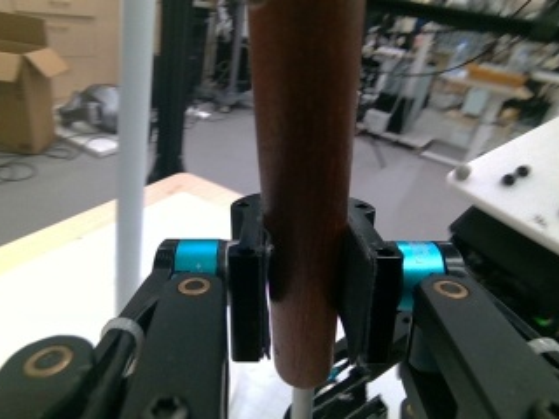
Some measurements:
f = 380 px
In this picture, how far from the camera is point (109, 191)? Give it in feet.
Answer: The camera is separated from point (109, 191) by 6 feet.
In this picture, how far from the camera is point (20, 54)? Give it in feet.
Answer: The camera is separated from point (20, 54) by 6 feet.
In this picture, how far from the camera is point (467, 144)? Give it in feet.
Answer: The camera is separated from point (467, 144) by 12 feet.
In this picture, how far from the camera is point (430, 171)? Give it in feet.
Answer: The camera is separated from point (430, 171) by 10 feet.
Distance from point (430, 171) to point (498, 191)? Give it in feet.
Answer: A string stretched from point (498, 191) to point (430, 171) would measure 10 feet.
